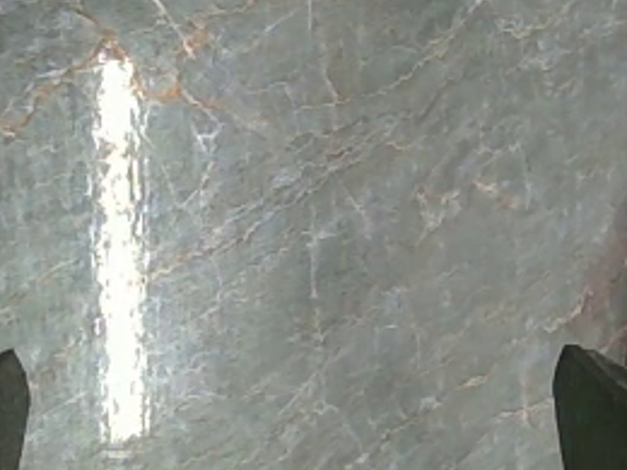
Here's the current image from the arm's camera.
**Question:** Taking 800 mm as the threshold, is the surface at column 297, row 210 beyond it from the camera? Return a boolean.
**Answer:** false

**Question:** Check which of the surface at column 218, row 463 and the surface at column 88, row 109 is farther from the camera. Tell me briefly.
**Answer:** The surface at column 218, row 463, I'd say.

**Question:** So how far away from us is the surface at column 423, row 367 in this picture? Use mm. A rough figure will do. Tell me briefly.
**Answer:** Roughly 382 mm from the viewpoint.

